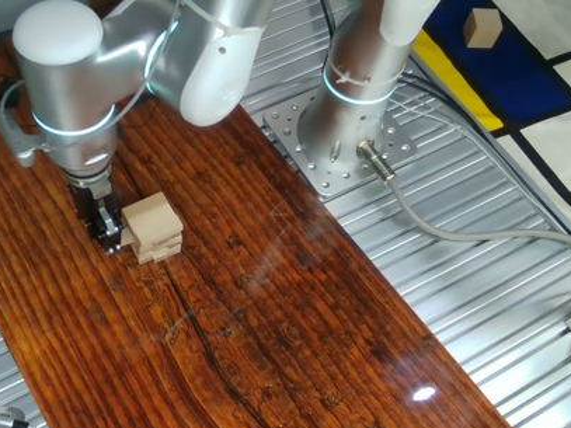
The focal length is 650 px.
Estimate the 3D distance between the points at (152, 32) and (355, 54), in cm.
41.8
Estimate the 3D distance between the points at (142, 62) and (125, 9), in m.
0.060
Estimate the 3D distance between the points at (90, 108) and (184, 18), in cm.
14.8
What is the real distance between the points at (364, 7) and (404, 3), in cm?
7.3
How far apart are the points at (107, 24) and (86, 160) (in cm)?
18.5
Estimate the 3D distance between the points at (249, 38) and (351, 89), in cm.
42.1
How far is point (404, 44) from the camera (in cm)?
97.3
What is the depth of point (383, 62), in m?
0.996
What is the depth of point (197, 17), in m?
0.680
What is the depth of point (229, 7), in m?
0.661
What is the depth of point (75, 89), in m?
0.712
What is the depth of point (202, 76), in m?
0.692
